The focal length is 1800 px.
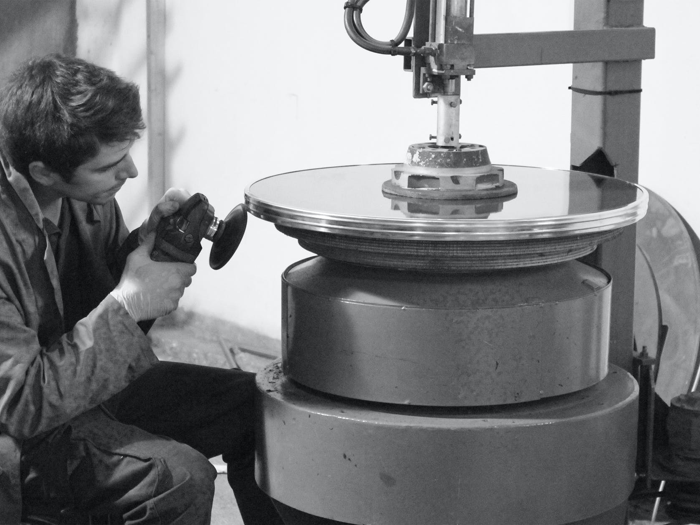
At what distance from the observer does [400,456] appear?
2.47m

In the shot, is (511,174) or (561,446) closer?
(561,446)

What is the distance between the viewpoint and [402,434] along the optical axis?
2453 mm

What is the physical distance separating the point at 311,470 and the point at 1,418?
1.52 ft

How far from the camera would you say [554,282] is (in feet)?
8.63

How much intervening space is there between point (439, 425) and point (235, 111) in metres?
4.29

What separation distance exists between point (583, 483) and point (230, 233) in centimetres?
81

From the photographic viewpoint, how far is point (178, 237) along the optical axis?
293cm

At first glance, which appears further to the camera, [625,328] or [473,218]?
[625,328]

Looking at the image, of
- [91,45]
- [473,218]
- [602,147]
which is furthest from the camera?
[91,45]

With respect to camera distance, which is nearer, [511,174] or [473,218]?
[473,218]

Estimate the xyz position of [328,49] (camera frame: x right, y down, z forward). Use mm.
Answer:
(-69, -698, 5888)

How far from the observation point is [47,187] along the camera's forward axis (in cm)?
295

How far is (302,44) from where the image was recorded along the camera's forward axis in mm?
6049

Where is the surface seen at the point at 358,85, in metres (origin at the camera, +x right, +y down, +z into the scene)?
(0.03, -0.57, 5.77)

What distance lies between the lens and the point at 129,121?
2.87 m

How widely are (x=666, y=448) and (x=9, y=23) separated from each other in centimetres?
493

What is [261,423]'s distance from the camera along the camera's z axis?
9.11 feet

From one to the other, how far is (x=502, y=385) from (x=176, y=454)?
607mm

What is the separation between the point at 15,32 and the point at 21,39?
1.9 inches

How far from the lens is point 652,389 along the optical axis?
3.12m

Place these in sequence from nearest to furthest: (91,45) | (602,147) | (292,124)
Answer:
(602,147) < (292,124) < (91,45)

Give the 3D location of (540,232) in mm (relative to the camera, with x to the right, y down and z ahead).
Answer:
(251, -40, 2373)
